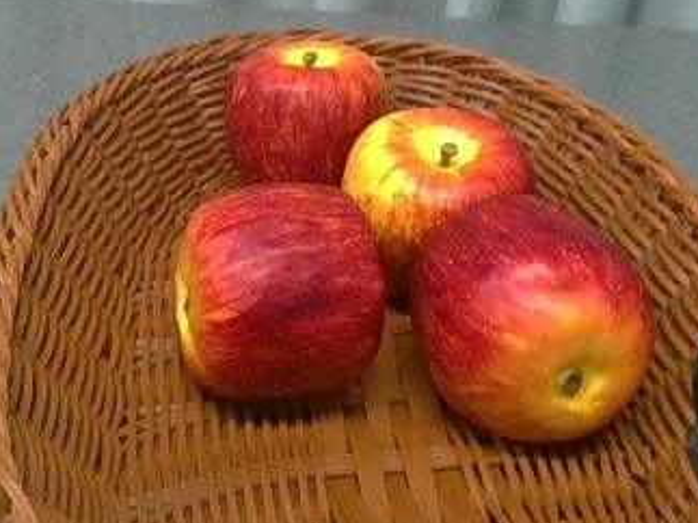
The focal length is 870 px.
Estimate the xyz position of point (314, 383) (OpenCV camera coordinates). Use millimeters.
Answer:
(-11, 37, 274)

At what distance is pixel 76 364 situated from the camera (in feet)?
0.867

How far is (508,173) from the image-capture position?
0.308m

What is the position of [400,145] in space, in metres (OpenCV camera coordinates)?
(0.018, -0.042, 0.313)

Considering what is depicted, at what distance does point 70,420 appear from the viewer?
24.3cm

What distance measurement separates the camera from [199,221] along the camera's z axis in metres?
0.266

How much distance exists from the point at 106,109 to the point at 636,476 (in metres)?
0.236

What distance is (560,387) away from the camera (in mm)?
261

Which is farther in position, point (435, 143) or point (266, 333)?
point (435, 143)

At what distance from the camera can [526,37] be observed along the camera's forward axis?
635 millimetres

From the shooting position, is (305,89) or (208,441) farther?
(305,89)

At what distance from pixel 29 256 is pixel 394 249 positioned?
124 millimetres

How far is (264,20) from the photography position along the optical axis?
62.4 centimetres

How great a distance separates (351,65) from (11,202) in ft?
0.495

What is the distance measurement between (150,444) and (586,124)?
0.724ft

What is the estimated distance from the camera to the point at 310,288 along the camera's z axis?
10.00 inches

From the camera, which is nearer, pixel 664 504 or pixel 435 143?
pixel 664 504
